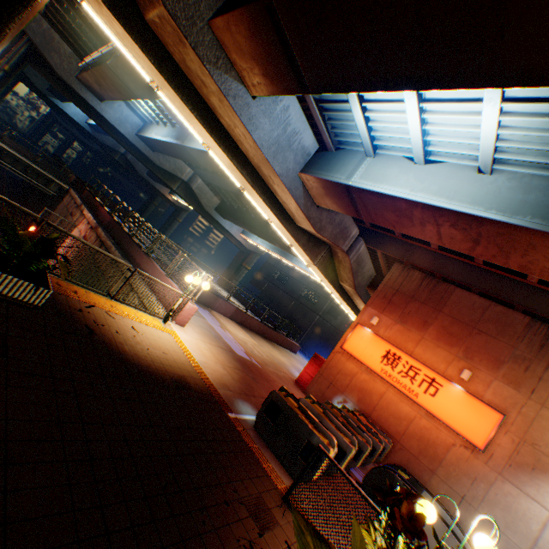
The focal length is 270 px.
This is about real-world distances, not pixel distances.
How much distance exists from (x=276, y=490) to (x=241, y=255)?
126 ft

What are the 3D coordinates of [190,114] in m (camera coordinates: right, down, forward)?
(-2.83, -5.36, 9.20)

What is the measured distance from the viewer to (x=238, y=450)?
5633mm

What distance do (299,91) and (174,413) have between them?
26.7ft

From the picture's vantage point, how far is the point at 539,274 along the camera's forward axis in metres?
7.25

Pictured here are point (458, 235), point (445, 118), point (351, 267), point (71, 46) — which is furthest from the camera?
point (71, 46)

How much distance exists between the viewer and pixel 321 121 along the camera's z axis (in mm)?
9609

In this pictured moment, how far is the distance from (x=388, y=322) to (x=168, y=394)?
11729 millimetres

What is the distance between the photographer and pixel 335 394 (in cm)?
1391

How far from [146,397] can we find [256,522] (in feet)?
9.13

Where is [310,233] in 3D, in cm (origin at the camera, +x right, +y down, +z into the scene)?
(205, -229, 1544)

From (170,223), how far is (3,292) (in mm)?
58369

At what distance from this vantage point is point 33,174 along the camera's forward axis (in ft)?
84.7

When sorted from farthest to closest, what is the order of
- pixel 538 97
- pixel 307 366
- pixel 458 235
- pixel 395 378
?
pixel 307 366 > pixel 395 378 > pixel 458 235 > pixel 538 97

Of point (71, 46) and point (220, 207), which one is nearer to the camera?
point (71, 46)

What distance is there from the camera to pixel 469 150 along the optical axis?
7.33 m

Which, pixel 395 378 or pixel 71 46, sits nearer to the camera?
pixel 395 378

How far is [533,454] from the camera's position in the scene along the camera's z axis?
9742 mm

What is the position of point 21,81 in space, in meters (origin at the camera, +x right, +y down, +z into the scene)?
(-34.91, -26.73, 37.94)

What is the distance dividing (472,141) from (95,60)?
2126 centimetres

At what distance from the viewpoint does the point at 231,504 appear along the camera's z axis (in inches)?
166

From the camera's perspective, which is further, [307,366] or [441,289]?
[307,366]

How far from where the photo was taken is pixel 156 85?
8922mm
